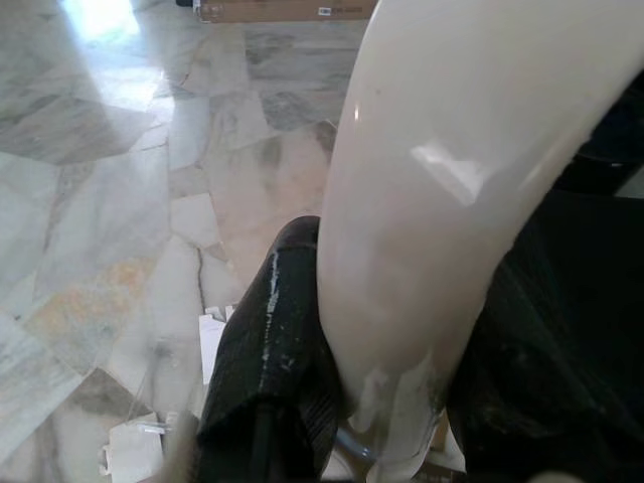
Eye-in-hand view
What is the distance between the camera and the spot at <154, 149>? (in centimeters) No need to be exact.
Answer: 122 cm, roughly.
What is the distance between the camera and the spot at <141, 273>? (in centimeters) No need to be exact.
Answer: 95 cm, roughly.
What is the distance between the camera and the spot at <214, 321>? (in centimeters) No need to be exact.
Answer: 81 cm, roughly.
